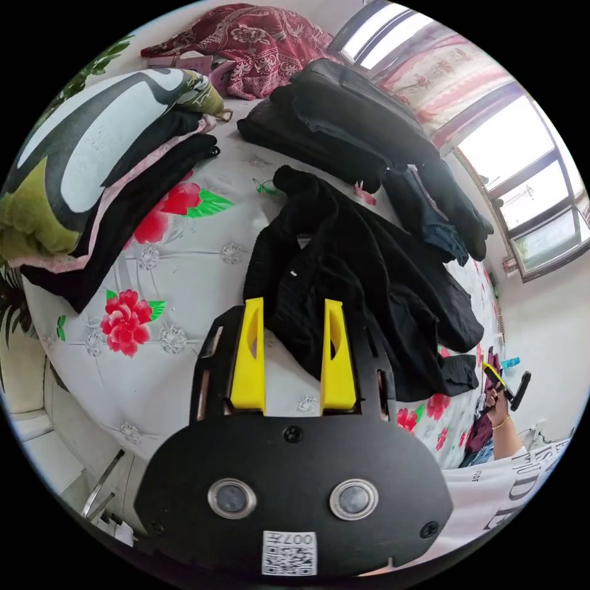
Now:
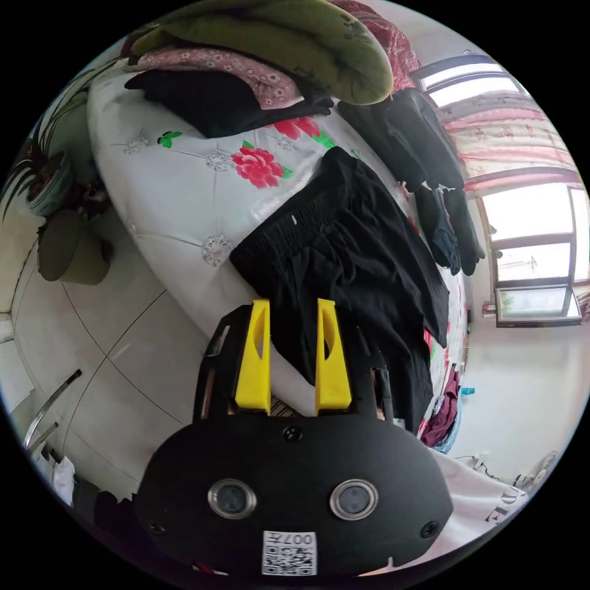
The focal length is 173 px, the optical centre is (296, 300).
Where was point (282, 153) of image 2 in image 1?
[147, 279]
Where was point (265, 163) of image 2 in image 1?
[132, 311]
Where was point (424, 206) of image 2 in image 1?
[401, 201]
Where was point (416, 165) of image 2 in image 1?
[367, 154]
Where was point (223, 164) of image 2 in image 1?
[99, 342]
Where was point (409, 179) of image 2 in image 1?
[366, 177]
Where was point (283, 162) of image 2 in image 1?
[150, 294]
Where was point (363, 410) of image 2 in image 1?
on the gripper
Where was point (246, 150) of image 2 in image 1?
[112, 306]
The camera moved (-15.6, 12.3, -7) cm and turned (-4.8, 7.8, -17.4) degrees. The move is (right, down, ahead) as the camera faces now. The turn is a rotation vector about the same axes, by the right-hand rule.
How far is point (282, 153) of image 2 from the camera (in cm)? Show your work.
Match in image 1: (147, 279)
Lens distortion: too large to triangulate
Estimated depth: about 19.8 cm
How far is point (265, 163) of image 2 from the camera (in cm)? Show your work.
Match in image 1: (132, 311)
Lens distortion: too large to triangulate
Estimated depth: about 18.4 cm
